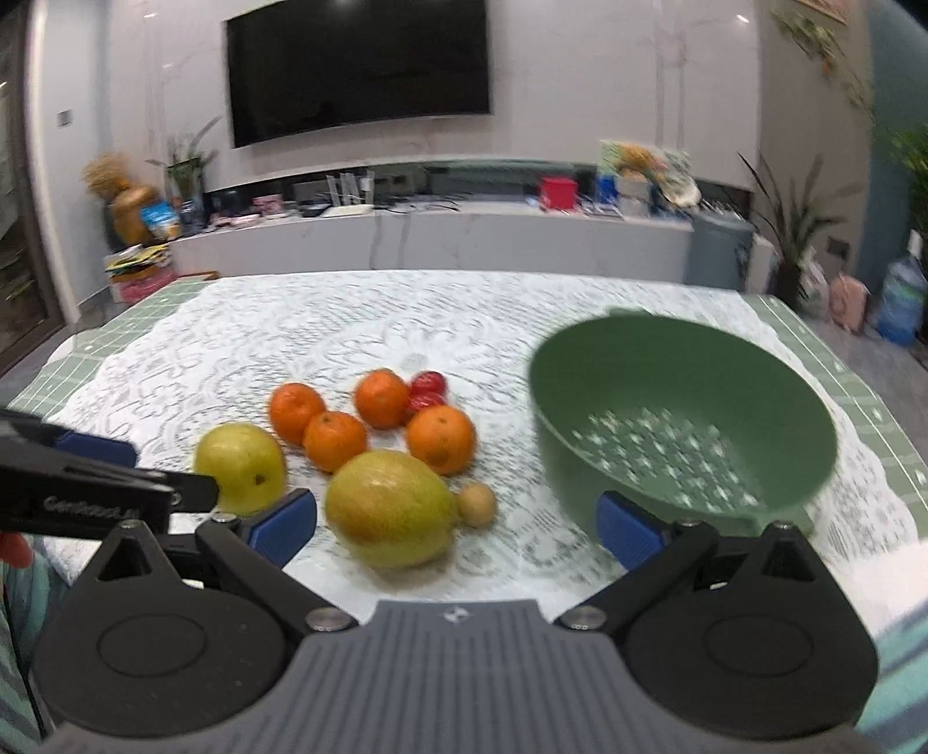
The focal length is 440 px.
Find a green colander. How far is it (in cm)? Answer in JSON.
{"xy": [685, 418], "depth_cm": 30.9}
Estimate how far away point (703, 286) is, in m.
1.35
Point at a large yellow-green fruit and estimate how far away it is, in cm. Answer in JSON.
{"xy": [390, 509], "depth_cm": 20.0}
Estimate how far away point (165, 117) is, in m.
1.58
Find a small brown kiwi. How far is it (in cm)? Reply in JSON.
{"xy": [477, 505], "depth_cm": 24.0}
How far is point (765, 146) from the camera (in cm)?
132.3
